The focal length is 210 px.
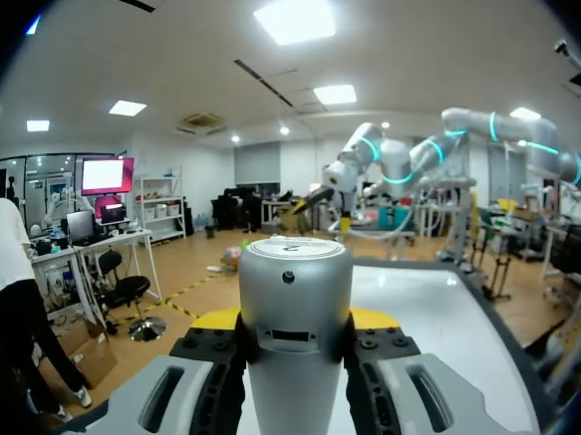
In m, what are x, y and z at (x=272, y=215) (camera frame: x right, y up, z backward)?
(-0.470, 0.051, -5.527)

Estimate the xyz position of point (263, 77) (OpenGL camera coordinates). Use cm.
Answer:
(-38.4, 190.7, -239.6)

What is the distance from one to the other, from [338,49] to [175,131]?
4123 mm

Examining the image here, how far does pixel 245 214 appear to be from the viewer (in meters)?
5.400

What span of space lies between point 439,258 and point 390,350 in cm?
261.4

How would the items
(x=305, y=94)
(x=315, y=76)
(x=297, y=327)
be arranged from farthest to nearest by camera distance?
(x=305, y=94)
(x=315, y=76)
(x=297, y=327)

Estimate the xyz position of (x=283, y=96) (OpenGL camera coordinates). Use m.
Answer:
(-0.131, 1.992, -3.054)

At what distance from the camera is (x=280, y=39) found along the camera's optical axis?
151.9 cm

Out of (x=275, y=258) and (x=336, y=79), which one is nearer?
(x=275, y=258)

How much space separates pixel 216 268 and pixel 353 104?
139.34 inches

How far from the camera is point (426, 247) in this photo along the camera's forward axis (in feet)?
10.898

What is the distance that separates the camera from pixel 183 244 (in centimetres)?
402.0

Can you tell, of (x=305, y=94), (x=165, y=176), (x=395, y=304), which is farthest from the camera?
(x=165, y=176)

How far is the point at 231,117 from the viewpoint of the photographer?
3905 millimetres

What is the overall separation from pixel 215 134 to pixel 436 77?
472.5 centimetres

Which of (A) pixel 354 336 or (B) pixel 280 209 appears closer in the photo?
(A) pixel 354 336

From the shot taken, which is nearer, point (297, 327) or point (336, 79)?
point (297, 327)

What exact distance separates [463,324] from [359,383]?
1.585 feet

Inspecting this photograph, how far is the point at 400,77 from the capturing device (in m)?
2.121

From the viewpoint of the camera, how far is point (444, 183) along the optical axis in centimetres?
158.7

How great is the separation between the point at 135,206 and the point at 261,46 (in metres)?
4.084

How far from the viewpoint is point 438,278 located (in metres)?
0.568

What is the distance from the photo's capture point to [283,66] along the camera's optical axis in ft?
7.047
